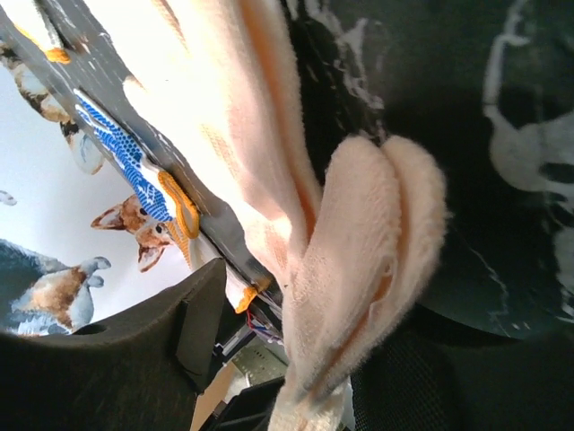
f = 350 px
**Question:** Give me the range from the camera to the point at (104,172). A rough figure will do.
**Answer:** 67 cm.

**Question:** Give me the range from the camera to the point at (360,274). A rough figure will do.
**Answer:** 8 cm.

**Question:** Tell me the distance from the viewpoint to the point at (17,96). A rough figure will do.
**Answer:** 58 cm.

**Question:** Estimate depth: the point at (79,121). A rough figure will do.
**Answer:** 53 cm.

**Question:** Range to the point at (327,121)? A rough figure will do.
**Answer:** 9 cm.

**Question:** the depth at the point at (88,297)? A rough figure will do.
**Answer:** 68 cm.

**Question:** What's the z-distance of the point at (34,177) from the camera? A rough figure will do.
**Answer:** 61 cm.

